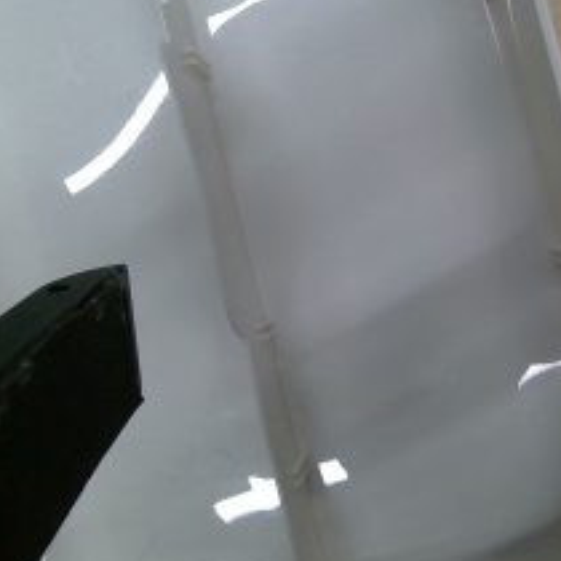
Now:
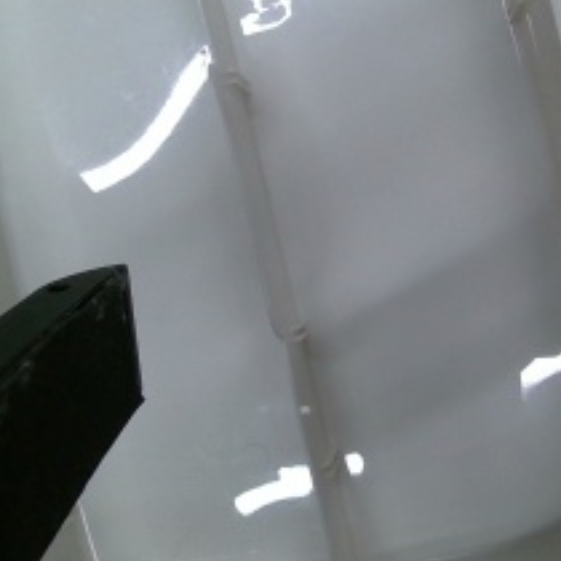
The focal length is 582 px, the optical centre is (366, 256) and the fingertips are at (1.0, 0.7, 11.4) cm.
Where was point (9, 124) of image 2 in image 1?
out of view
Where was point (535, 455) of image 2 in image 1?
[518, 460]
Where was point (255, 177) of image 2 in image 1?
[218, 170]
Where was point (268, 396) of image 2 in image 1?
[232, 401]
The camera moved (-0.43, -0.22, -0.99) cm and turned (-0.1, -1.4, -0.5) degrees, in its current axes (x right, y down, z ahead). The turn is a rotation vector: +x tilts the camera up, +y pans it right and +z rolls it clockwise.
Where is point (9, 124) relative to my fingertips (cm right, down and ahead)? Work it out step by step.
Match in image 1: out of view, so can't triangulate
Depth ≈ 17.8 cm
Right of the camera = (x - centre x) · depth / focal length = (9 - 366) · 17.8 / 582 = -10.9 cm
Down from the camera = (y - centre y) · depth / focal length = (124 - 256) · 17.8 / 582 = -4.0 cm
From the fingertips = (right, down, depth) - fingertips = (-10.9, -4.0, 17.8) - (1.0, 0.7, 11.4) = (-11.9, -4.7, 6.4) cm
Between the fingers? no
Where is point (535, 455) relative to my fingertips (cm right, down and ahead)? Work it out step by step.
Match in image 1: (518, 460)
Lens distortion: small
With the camera's turn undone = (518, 460) rotated by (0.1, 1.4, 0.5) degrees = (531, 462)
Disparity in y = 462 - 455 = 7 px, too small to triangulate
Depth ≈ 16.5 cm
Right of the camera = (x - centre x) · depth / focal length = (535 - 366) · 16.5 / 582 = 4.8 cm
Down from the camera = (y - centre y) · depth / focal length = (455 - 256) · 16.5 / 582 = 5.6 cm
From the fingertips = (right, down, depth) - fingertips = (4.8, 5.6, 16.5) - (1.0, 0.7, 11.4) = (3.8, 4.9, 5.1) cm
Between the fingers? no
